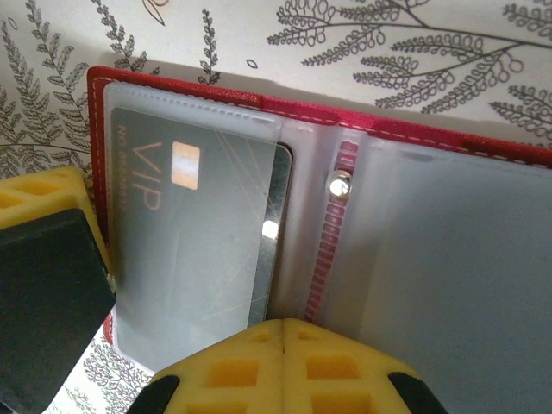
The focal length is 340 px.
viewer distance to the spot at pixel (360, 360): 68 millimetres
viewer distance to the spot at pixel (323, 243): 83 millimetres
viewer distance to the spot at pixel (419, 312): 77 millimetres
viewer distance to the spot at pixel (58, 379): 95 millimetres
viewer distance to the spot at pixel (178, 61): 90 millimetres
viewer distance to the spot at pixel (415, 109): 68 millimetres
